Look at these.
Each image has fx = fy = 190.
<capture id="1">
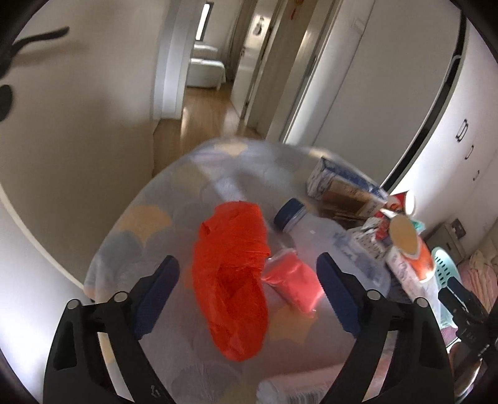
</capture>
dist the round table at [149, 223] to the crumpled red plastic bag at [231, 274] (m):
0.118
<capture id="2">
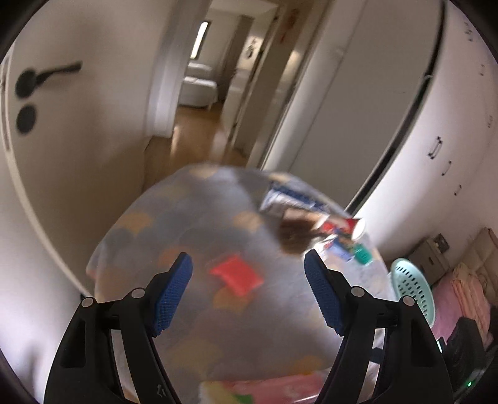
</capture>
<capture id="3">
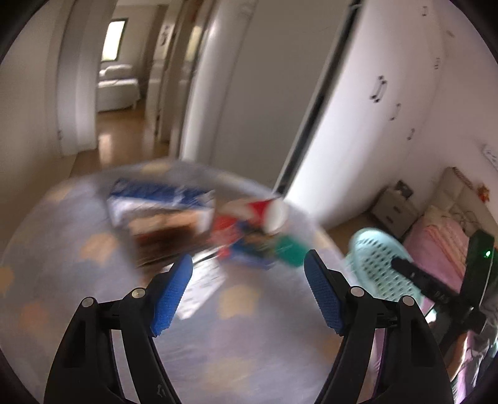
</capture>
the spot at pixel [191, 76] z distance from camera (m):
0.748
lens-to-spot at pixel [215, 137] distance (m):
1.037
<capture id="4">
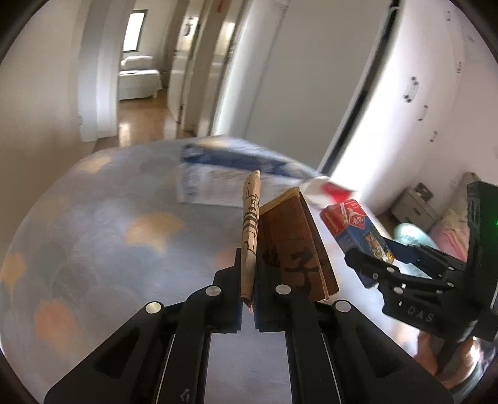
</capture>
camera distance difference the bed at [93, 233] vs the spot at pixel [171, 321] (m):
0.085
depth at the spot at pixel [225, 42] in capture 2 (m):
3.396
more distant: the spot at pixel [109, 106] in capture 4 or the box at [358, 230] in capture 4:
spot at pixel [109, 106] in capture 4
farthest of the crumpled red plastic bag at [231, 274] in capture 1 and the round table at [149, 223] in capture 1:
round table
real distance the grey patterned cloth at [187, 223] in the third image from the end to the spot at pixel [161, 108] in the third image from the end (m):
2.095
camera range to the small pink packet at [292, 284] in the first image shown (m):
0.163
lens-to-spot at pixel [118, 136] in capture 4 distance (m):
1.639
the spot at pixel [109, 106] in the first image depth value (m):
0.394
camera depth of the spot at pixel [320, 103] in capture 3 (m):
0.487
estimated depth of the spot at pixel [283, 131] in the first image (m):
1.058
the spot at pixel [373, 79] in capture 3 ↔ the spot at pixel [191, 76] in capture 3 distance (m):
0.810
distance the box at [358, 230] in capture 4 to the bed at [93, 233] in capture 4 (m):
0.276
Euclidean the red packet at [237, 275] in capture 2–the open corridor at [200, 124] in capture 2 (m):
2.811
